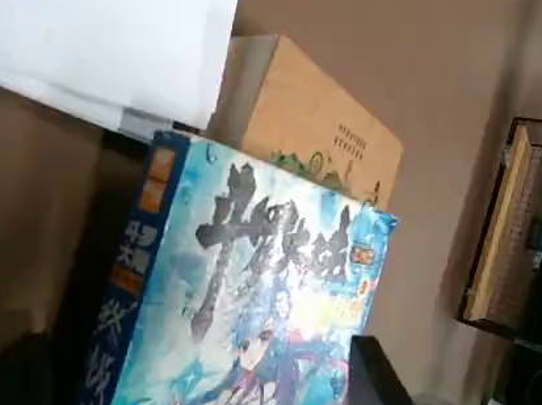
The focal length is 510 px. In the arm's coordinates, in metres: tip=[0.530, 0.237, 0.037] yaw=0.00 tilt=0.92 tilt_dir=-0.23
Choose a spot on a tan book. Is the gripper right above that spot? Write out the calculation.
Tan book: pixel (318, 125)
Going straight down, the gripper lands at: (202, 342)
Offset right in the image ≈ 0.093 m
Offset up in the image ≈ 0.051 m
Image right, in the arm's axes = (cos(yaw), sin(yaw)) = (cos(0.00), sin(0.00)) = (1.000, 0.000)
Image up, in the arm's axes = (-sin(yaw), cos(yaw)) = (0.000, 1.000)
Move = offset right × image right + offset up × image up = 0.093 × (1.000, 0.000) + 0.051 × (0.000, 1.000) = (0.093, 0.051) m
Goal = tip + move = (0.530, 0.237) + (0.093, 0.051) = (0.623, 0.288) m
Length of the move = √(0.093² + 0.051²) = 0.106 m
Lined up (within 0.02 m)? 0.106 ≥ 0.02, so no
